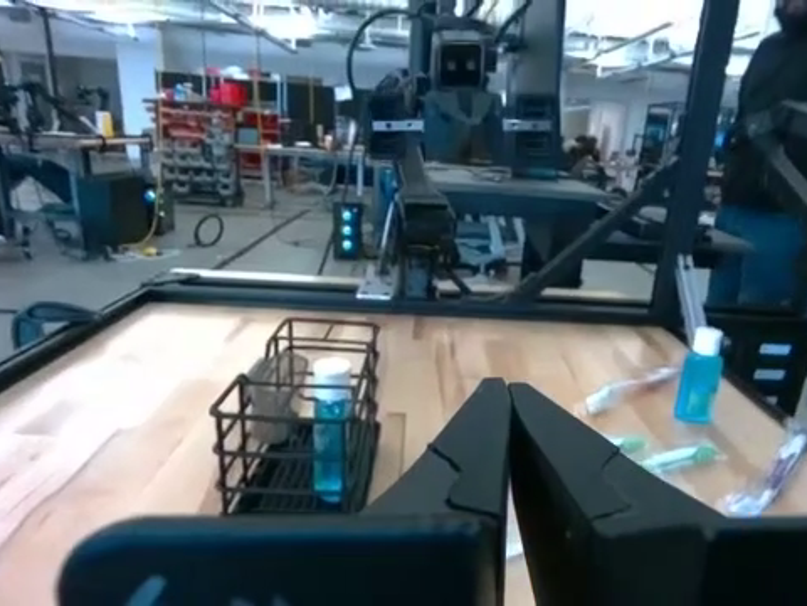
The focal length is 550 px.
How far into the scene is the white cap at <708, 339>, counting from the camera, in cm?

Approx. 52.5 centimeters.

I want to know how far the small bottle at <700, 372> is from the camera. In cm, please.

Approx. 52.5 centimeters.

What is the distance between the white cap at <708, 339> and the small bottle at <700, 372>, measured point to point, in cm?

Approx. 3.4 centimeters.

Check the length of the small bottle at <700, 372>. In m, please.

Approx. 0.097 meters.

